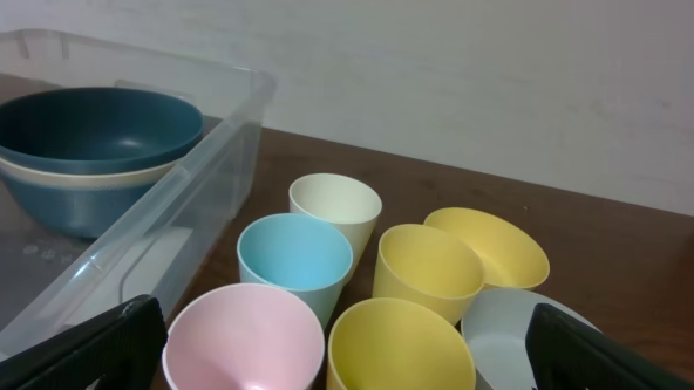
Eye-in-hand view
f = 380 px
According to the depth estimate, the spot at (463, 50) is 53 centimeters from the camera.
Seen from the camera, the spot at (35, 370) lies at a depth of 6 centimeters.
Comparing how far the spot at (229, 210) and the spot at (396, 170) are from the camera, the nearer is the spot at (229, 210).
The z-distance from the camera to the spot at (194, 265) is 32 centimeters.
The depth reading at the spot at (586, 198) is 60 centimeters.
